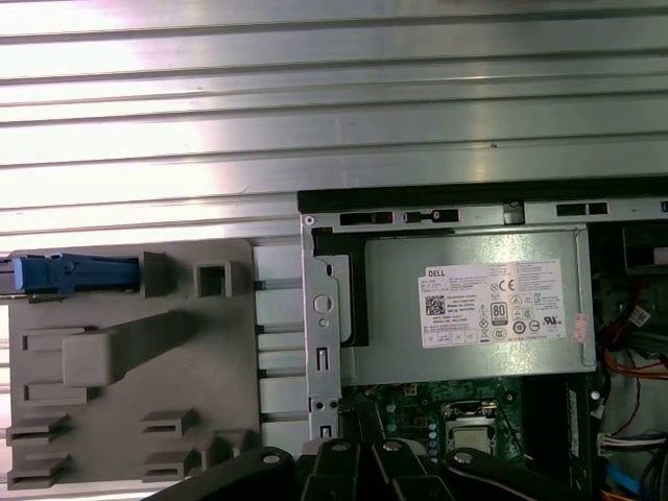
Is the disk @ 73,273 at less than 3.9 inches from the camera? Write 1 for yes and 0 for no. 0
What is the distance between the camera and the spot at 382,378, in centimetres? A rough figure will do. 22 centimetres.
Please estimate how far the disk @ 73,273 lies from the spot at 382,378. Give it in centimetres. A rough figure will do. 19 centimetres.
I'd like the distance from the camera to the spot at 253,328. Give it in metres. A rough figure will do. 0.37 metres.
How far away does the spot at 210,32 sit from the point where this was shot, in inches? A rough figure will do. 15 inches.
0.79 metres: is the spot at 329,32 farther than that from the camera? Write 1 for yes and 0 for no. 0
